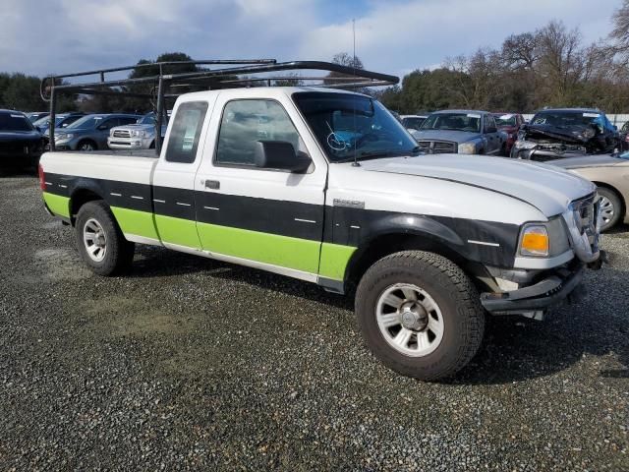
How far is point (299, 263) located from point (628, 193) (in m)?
5.66

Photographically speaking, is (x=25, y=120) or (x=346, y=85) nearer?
(x=346, y=85)

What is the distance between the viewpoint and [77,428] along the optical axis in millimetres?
2945

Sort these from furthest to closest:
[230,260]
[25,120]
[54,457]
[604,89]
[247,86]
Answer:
[604,89]
[25,120]
[247,86]
[230,260]
[54,457]

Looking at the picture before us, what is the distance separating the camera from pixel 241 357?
3.78 m

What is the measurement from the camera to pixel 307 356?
3781 millimetres

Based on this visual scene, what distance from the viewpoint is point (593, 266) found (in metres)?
3.58

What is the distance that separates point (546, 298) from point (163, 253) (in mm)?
4905

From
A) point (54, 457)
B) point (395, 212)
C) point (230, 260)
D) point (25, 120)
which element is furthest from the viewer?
point (25, 120)

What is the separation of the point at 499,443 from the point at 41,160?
225 inches

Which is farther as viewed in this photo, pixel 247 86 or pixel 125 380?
pixel 247 86

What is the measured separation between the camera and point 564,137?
34.9ft

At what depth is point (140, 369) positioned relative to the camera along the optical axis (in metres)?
3.62

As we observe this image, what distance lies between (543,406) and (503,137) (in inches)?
467

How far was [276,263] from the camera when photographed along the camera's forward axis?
411 cm

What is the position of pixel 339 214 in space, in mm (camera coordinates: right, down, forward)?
(179, -151, 3627)

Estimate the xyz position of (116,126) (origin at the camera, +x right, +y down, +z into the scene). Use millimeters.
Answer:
(-6293, -3482, 16156)

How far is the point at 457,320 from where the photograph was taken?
317 centimetres

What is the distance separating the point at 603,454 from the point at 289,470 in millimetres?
1658

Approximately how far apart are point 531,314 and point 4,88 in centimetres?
7364

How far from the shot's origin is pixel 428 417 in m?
3.03

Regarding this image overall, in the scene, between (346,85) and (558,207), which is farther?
(346,85)

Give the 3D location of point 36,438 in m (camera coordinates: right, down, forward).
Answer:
(-1.56, 1.14, 2.86)
